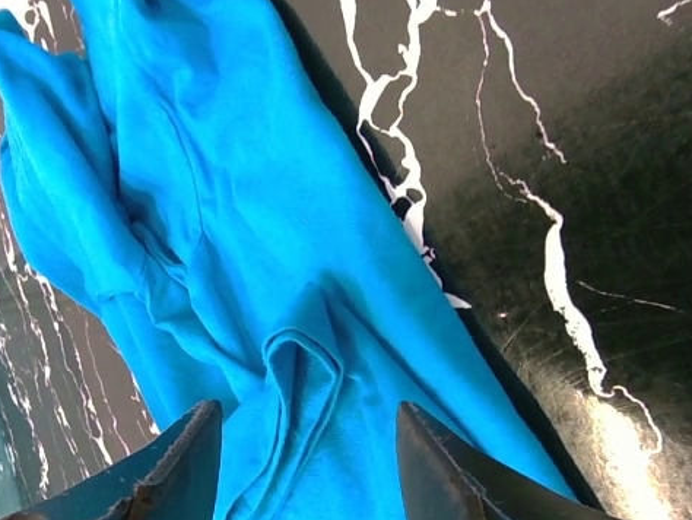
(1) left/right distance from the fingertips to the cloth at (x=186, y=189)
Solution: Close to 5.4 cm left.
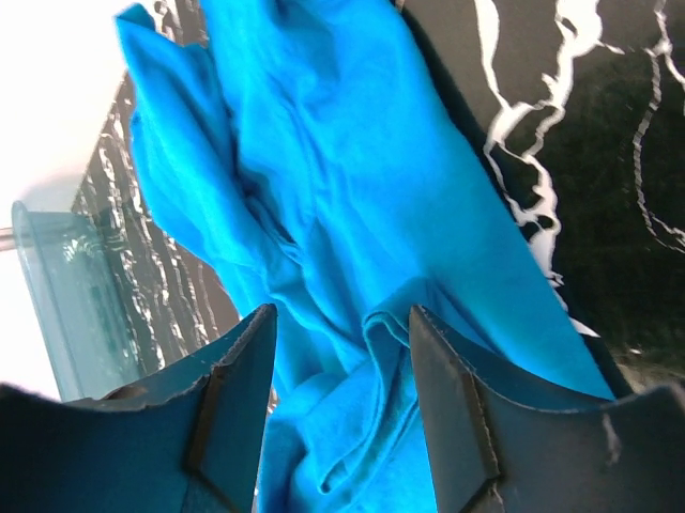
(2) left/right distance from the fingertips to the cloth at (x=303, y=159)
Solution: Close to 1.9 cm left.
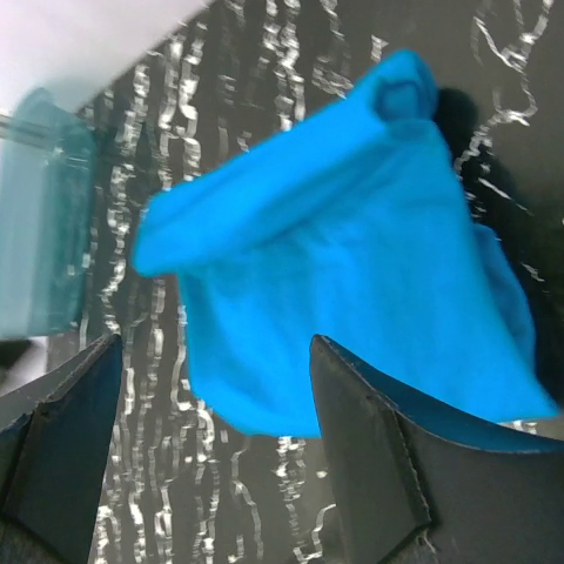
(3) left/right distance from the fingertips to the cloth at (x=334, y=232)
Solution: Close to 6.8 cm right.
